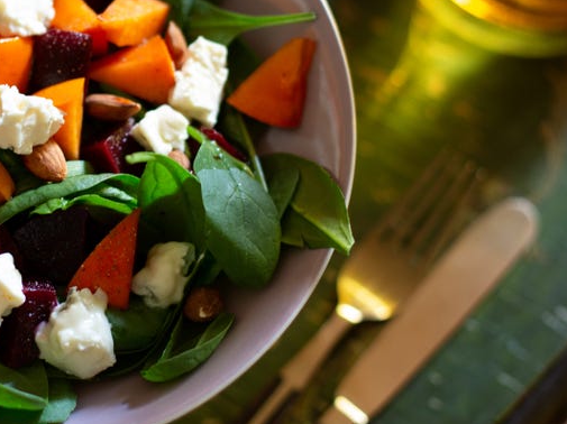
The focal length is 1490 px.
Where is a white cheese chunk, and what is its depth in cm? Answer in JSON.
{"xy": [78, 334], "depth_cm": 46.5}
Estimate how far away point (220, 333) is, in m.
0.479
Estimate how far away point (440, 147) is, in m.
0.586
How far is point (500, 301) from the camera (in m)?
0.571
